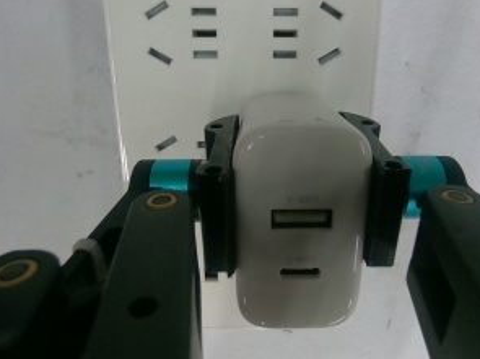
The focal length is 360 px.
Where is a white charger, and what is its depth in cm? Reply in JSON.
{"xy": [301, 163], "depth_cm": 8.3}
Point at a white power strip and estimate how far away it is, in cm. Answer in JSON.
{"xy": [228, 36], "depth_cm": 11.0}
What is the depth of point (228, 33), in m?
0.110
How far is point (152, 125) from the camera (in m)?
0.117
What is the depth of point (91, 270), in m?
0.070
